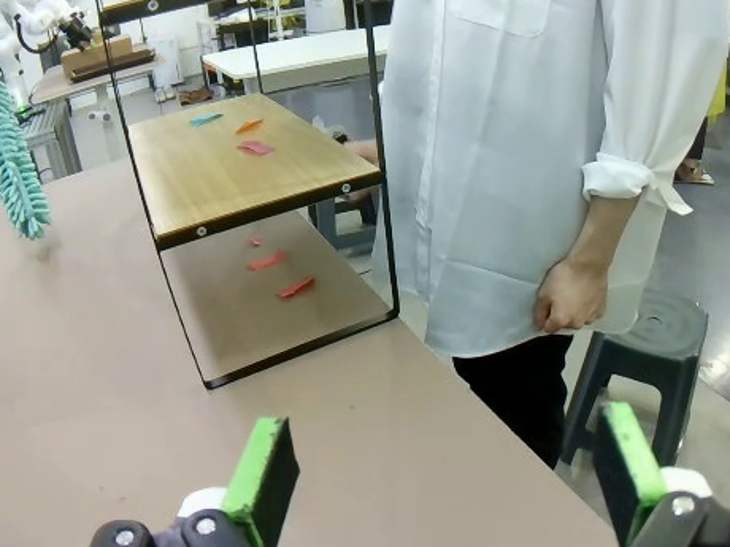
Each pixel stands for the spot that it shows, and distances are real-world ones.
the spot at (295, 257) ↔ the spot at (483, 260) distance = 23.4 cm
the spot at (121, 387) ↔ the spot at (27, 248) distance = 46.1 cm
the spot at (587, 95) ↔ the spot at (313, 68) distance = 145.9 cm
